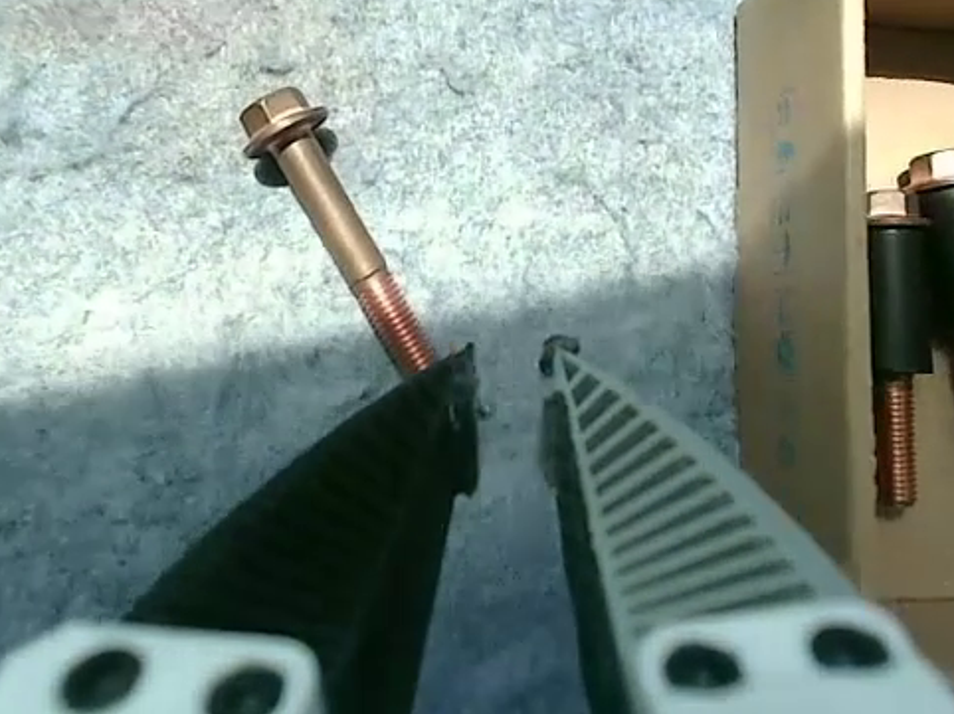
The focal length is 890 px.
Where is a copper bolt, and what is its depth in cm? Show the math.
Location: (331, 224)
Endpoints: (269, 95), (382, 346)
Apparent size = sqrt((382 - 269)**2 + (346 - 95)**2) = 275 px
Actual size ~ 6.0 cm
Depth = focal length * actual size / apparent size = 890 * 6.0 / 275 = 19.4 cm
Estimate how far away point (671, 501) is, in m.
0.09
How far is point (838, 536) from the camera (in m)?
0.17
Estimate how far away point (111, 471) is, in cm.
18.7
